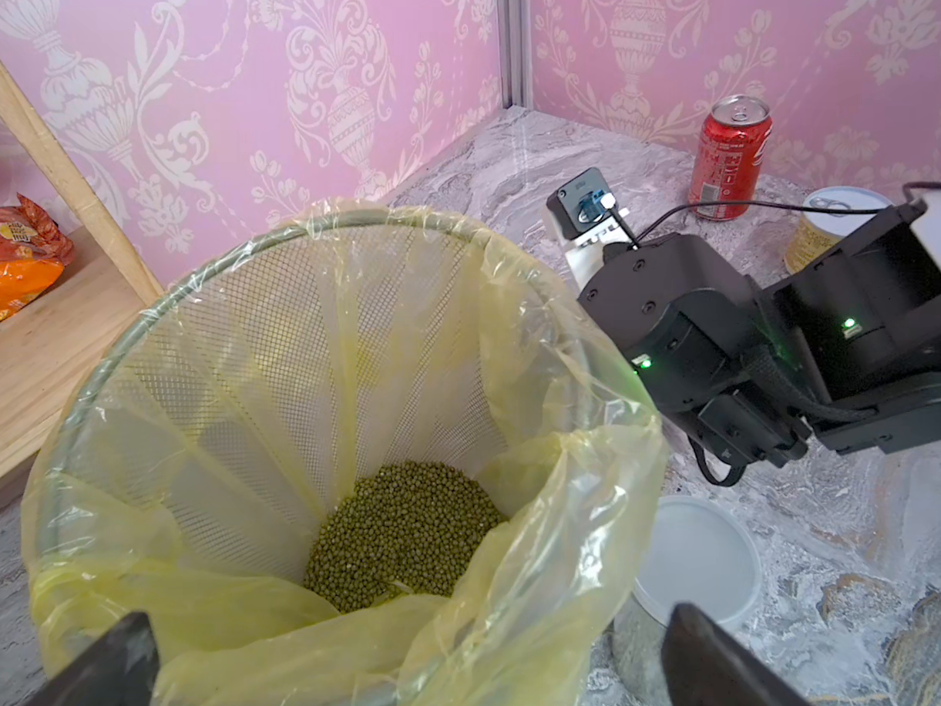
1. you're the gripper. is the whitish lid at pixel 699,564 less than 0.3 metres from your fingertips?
Yes.
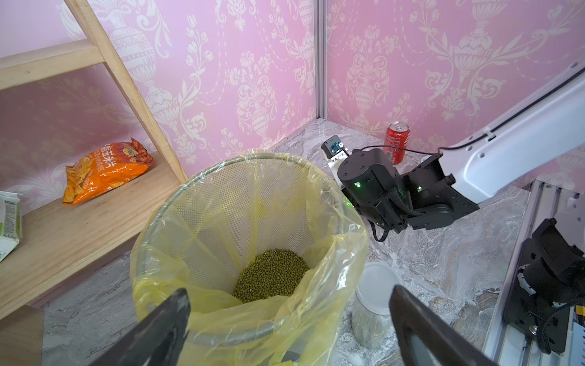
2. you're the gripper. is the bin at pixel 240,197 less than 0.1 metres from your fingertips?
No.
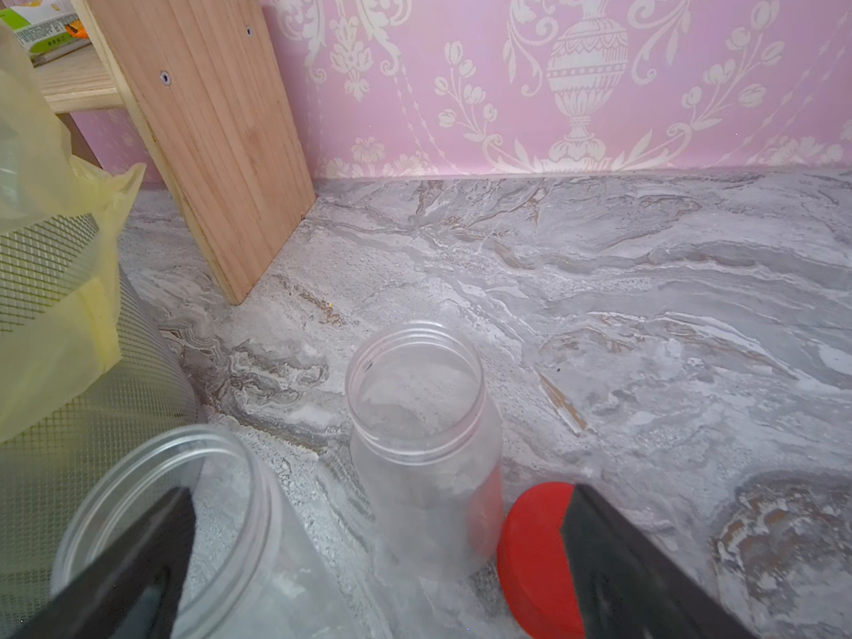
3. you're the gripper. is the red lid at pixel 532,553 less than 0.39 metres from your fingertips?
Yes.
